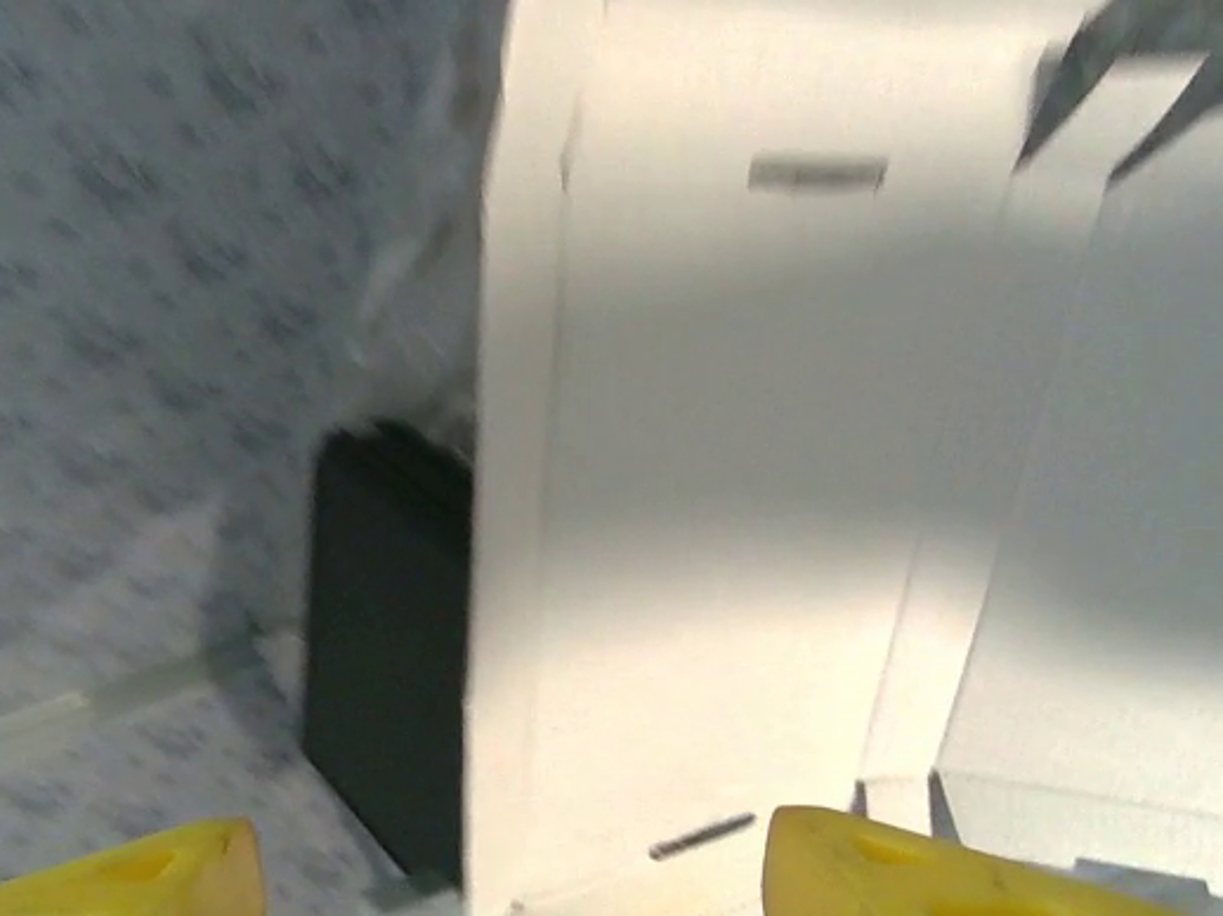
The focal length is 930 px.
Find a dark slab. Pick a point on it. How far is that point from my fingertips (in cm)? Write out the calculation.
Where the fingertips would meet: pixel (514, 860), depth: about 9.3 cm
Dark slab: pixel (383, 652), depth: about 60.3 cm
Forward = object depth - fingertip depth = 60.3 - 9.3 = 51.0 cm
Right of the fingertips: about -8.0 cm
Down from the fingertips: about 5.7 cm
Straight-line distance = sqrt(forward^2 + right^2 + down^2) = sqrt(51.0^2 + (-8.0)^2 + 5.7^2) = 51.9 cm
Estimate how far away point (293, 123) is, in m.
0.54
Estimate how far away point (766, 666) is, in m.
0.27
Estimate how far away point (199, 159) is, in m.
0.52
